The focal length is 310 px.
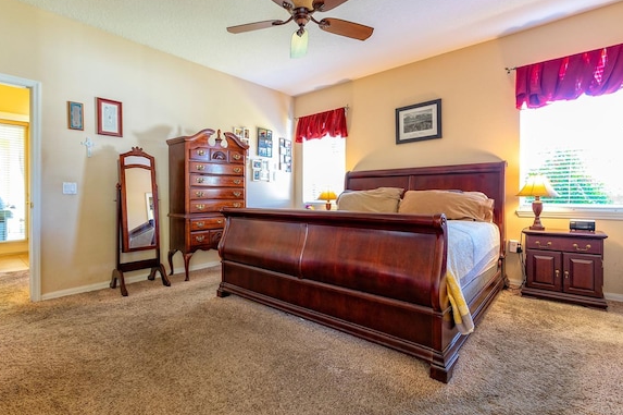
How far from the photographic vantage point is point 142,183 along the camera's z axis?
3571 millimetres

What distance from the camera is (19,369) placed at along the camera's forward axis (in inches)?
70.0

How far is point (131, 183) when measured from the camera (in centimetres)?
346

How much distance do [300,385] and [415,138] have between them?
3.47 m

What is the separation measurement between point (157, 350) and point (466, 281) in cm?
212

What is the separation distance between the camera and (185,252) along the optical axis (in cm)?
370

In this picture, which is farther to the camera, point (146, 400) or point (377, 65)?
point (377, 65)

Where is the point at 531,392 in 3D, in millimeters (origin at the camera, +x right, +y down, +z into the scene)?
(1124, 948, 1688)

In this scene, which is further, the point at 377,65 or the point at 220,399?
the point at 377,65

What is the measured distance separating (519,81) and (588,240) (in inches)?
68.5

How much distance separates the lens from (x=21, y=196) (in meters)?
4.90

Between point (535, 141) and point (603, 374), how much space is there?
245cm

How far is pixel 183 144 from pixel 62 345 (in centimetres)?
233

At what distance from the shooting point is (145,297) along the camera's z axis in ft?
10.0

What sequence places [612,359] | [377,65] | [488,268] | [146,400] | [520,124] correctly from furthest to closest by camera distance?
[377,65]
[520,124]
[488,268]
[612,359]
[146,400]

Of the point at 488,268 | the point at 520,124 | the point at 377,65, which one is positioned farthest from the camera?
the point at 377,65

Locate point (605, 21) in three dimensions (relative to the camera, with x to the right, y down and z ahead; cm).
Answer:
(280, -178, 306)

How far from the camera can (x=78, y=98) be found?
3.17 meters

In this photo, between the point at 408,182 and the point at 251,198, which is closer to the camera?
the point at 408,182

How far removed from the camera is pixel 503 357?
2027mm

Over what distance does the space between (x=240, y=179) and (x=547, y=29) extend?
12.6 ft

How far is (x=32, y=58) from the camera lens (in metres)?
2.85

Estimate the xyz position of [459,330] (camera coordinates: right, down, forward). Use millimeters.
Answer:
(859, 716, 1888)
